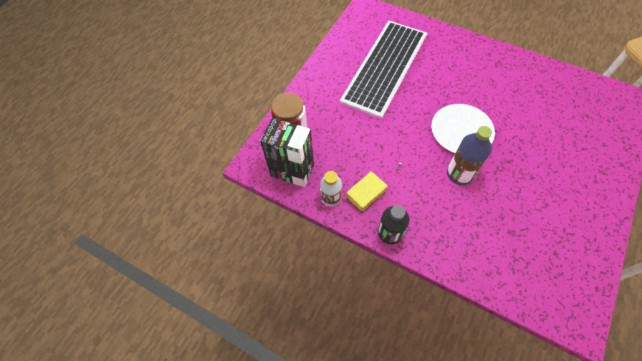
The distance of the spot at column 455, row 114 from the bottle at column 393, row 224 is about 425 millimeters.
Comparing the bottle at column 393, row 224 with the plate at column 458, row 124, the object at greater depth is the plate.
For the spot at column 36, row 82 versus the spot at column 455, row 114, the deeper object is the spot at column 36, row 82.
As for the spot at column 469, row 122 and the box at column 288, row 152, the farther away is the spot at column 469, row 122.
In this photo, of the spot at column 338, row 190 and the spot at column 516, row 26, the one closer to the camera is the spot at column 338, row 190.
